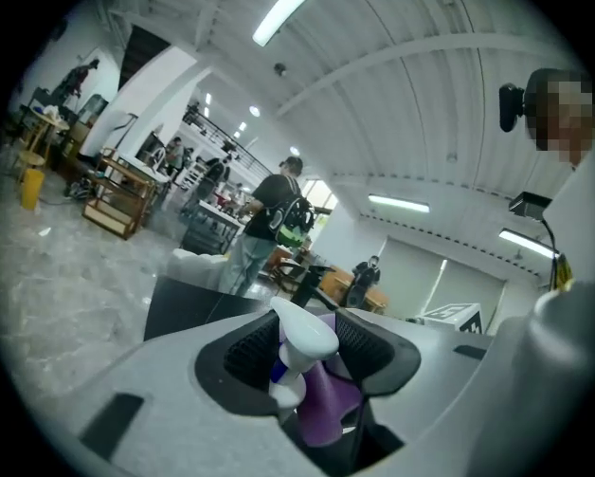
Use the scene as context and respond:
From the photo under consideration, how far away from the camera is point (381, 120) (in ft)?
4.624

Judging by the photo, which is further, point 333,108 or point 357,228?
point 357,228

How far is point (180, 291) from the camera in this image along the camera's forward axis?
253 mm

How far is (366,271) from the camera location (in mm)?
2682

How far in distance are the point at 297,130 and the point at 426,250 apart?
14.017ft

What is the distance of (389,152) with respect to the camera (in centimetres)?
179.4

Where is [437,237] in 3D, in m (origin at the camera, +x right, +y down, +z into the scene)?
(3.604, -0.039, 2.788)

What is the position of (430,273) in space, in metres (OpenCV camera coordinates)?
(3.364, 0.887, 2.757)

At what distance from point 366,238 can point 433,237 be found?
195.0 cm

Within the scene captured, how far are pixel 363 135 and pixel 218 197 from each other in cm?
301.7

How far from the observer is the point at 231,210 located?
2.688 m

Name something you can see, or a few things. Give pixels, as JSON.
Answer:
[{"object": "soap dispenser", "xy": [301, 329]}]

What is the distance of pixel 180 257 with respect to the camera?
1087 millimetres

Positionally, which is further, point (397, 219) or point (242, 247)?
point (397, 219)

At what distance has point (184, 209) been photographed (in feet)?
8.417

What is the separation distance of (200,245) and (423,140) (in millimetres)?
3537

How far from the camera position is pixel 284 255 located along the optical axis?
2837 mm

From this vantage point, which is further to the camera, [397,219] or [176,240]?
[397,219]
